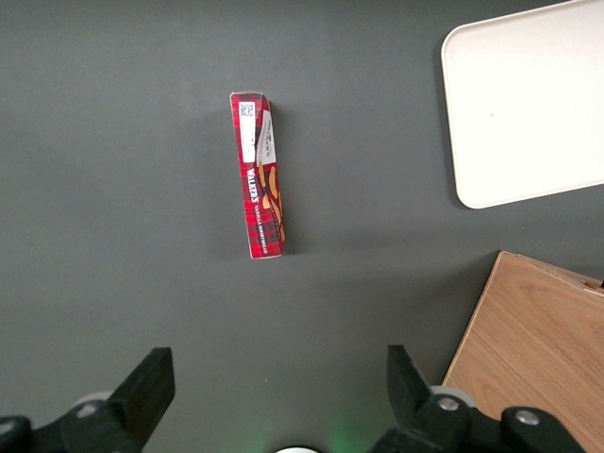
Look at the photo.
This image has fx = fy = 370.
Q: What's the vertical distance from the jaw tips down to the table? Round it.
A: The fingertips are 0.42 m off the table.
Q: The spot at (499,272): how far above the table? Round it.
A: The spot at (499,272) is 0.02 m above the table.
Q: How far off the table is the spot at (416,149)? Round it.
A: Measured up from the table, the spot at (416,149) is at 0.00 m.
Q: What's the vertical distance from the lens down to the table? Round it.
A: The camera is 0.57 m above the table.
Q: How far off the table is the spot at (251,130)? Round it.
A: The spot at (251,130) is 0.11 m above the table.
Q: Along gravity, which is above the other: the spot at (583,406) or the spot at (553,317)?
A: The one that's higher is the spot at (583,406).
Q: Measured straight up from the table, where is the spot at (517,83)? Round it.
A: Relative to the table, the height of the spot at (517,83) is 0.00 m.
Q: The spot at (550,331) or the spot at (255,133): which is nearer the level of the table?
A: The one that's lower is the spot at (255,133).
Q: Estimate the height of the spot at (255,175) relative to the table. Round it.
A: Measured up from the table, the spot at (255,175) is at 0.12 m.
